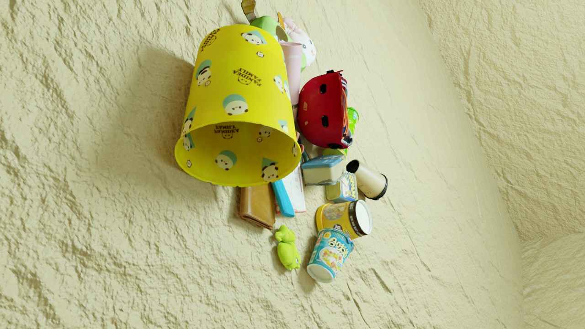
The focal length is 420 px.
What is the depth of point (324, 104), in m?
1.03
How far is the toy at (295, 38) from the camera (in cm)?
123.6
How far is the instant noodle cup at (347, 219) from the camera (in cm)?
112.0
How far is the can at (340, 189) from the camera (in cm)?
121.3
